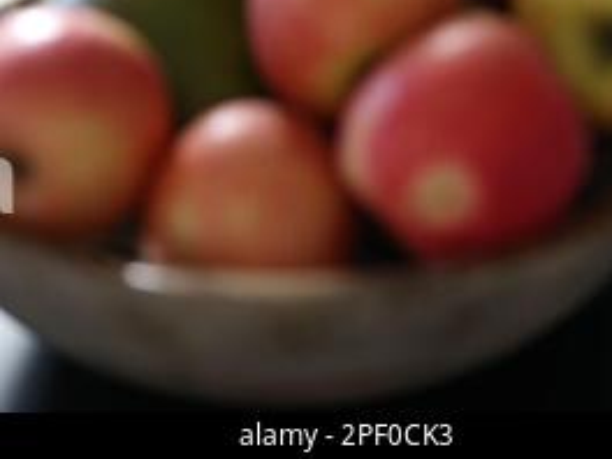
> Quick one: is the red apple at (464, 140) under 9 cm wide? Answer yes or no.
Yes
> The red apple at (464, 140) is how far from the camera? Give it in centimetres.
76.6 cm
